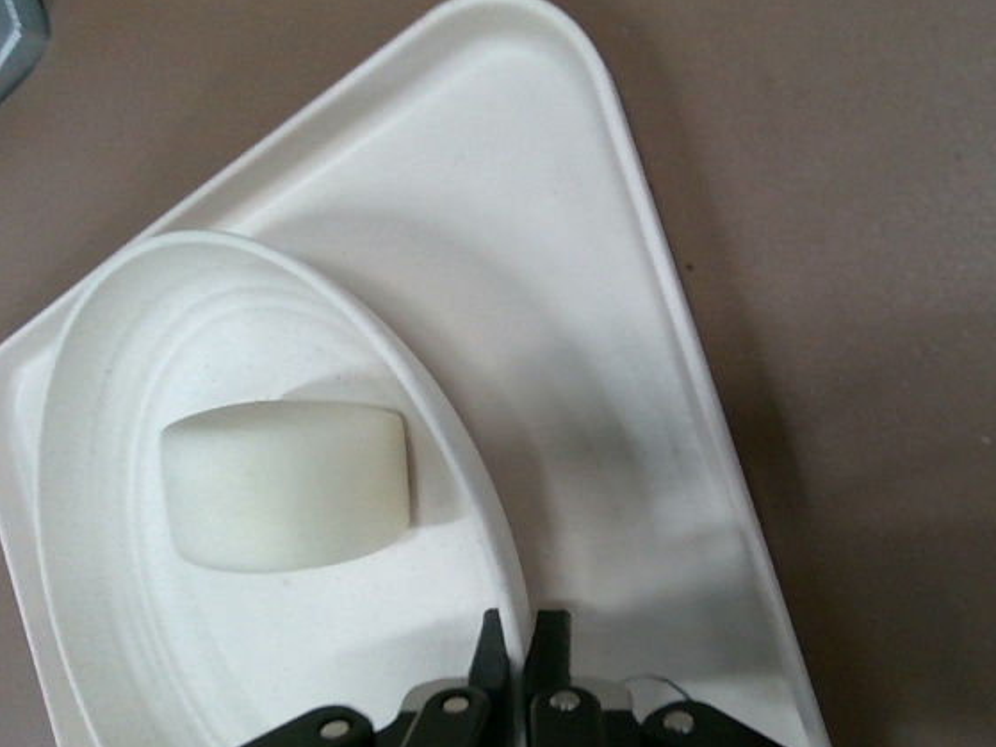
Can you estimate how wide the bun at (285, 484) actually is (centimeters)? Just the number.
4
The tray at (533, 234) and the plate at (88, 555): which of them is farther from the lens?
plate
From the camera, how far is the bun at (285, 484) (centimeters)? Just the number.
16
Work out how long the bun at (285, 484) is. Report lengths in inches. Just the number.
2
